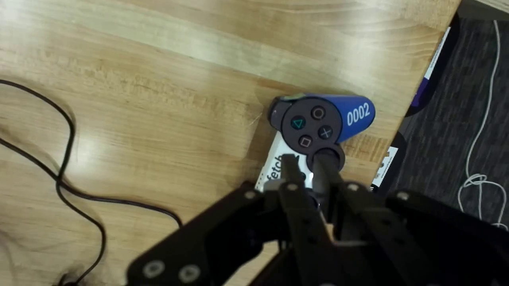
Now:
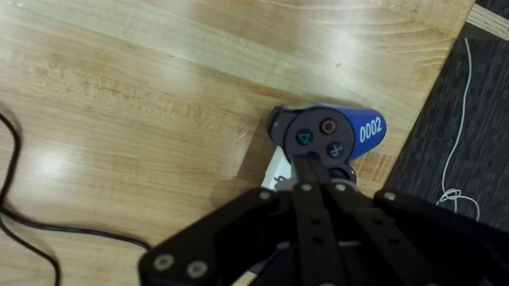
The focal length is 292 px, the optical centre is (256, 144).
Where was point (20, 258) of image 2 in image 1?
[76, 223]
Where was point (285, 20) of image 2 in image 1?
[286, 23]
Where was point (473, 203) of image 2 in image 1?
[499, 189]
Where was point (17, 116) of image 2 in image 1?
[72, 109]
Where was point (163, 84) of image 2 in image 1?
[185, 80]
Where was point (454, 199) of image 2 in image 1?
[479, 184]
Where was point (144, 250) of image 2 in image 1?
[173, 219]
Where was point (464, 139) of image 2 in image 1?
[490, 123]
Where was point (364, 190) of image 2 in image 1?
[362, 171]
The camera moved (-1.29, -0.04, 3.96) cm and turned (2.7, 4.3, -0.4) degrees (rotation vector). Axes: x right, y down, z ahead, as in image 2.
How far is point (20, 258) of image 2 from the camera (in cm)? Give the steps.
Match in image 1: (76, 223)
Lens distortion: small
With the camera's turn undone = (76, 223) rotated by (-2.7, -4.3, 0.4) degrees = (41, 241)
Disparity in x = 41 - 20 = 21 px
Pixels from centre = 41 - 256 = -215 px
Depth = (focal length * move right - pixels from centre * move ahead) / disparity = (292 * (-1.29) - (-215) * 3.96) / 21 = (-376.68 - (-851.4)) / 21 = 474.72 / 21 = 22.6 cm
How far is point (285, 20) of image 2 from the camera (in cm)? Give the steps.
Match in image 1: (286, 23)
Lens distortion: small
With the camera's turn undone = (286, 23) rotated by (-2.7, -4.3, 0.4) degrees = (264, 40)
Disparity in x = 264 - 285 = -21 px
Pixels from centre = 264 - 256 = 8 px
Depth = (focal length * move right - pixels from centre * move ahead) / disparity = (292 * (-1.29) - 8 * 3.96) / (-21) = (-376.68 - 31.68) / (-21) = -408.36 / (-21) = 19.4 cm
